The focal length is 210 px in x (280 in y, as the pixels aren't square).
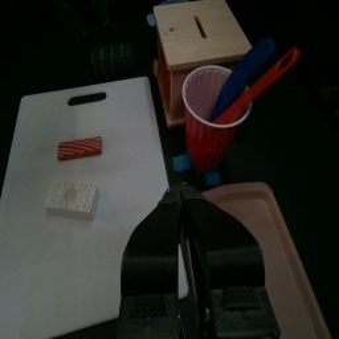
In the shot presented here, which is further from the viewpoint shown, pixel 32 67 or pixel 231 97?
pixel 32 67

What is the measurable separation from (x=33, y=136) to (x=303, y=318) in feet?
1.691

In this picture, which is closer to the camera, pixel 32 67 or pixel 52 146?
pixel 52 146

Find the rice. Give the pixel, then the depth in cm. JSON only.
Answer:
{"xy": [74, 196], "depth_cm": 34.7}

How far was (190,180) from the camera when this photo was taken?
371mm

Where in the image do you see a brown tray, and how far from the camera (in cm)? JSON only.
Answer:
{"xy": [271, 252], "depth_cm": 31.3}

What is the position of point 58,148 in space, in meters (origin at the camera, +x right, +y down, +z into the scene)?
(-0.206, -0.030, 0.387)

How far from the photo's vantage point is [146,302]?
0.232 feet

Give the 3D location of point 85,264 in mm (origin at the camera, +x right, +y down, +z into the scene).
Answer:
(-123, 104, 303)

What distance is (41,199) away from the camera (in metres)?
0.353

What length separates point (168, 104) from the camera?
0.414 metres

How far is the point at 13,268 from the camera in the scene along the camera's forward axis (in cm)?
30.1

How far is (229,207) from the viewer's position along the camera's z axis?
34.8 centimetres

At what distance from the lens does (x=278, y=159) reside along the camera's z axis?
395mm

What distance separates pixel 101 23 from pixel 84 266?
0.558 meters

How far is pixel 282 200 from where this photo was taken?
354 mm

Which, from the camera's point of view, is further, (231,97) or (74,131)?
(74,131)

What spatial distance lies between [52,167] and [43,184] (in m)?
0.030

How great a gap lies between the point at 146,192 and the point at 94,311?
153 mm
